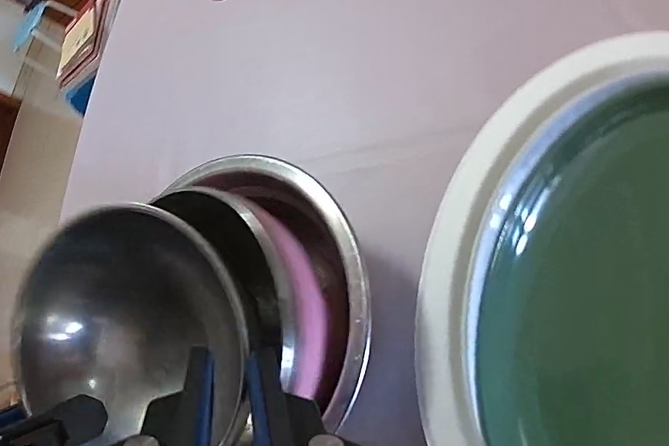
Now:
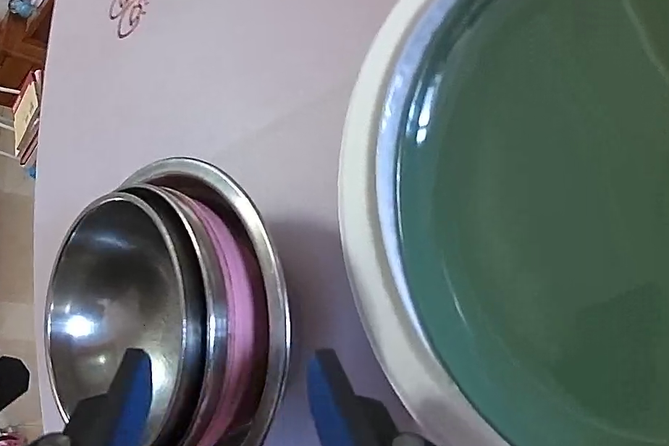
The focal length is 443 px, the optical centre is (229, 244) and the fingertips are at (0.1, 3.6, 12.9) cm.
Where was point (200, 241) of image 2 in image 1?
[271, 259]
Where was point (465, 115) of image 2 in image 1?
[569, 230]
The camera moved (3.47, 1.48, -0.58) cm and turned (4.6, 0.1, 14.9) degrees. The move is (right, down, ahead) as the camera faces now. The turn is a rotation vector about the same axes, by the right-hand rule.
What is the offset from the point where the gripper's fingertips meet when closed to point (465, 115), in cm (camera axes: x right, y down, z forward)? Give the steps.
Same point in image 1: (569, 230)
Lens distortion: too large to triangulate
Depth by eye ≈ 12.5 cm
Right of the camera ≈ 7.7 cm
Down from the camera ≈ -4.2 cm
Offset = (right, down, depth) − fingertips = (7.7, -4.2, 12.5) − (0.1, 3.6, 12.9) = (7.6, -7.8, -0.4) cm
If I closed now, would that point be between the fingertips? no
